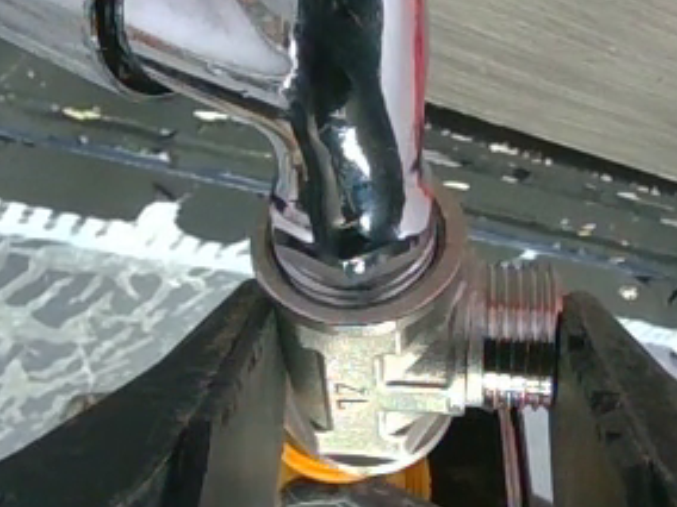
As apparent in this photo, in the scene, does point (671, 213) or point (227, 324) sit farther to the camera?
point (671, 213)

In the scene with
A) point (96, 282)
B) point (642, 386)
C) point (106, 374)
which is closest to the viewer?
point (642, 386)

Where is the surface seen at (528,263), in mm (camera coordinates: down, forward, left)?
(4, 535, -100)

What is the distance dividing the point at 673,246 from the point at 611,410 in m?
0.477

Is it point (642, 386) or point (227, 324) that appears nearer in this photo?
point (642, 386)

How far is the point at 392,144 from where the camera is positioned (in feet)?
0.356

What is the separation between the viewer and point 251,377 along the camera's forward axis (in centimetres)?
11.1

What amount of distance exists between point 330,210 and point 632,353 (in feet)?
0.121

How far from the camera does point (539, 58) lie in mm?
403

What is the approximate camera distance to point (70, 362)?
1.831ft

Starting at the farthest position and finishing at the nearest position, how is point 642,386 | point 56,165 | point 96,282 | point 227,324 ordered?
point 96,282, point 56,165, point 227,324, point 642,386

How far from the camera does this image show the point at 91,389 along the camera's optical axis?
0.585 m

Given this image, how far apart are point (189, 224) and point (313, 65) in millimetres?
369

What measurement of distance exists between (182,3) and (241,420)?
0.042 metres

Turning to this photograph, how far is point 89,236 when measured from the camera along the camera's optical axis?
46.2 cm

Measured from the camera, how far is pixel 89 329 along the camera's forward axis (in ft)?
1.746

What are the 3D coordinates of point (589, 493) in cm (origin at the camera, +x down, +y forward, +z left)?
(2.2, 9.2, -2.3)

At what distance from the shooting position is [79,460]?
86 millimetres

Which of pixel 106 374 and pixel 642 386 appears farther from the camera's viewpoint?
pixel 106 374

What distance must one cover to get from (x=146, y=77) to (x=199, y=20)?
0.042ft

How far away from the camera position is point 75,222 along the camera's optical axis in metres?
0.452

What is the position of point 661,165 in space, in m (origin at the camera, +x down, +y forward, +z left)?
(-0.042, 0.481, -0.155)

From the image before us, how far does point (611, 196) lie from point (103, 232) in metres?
0.239
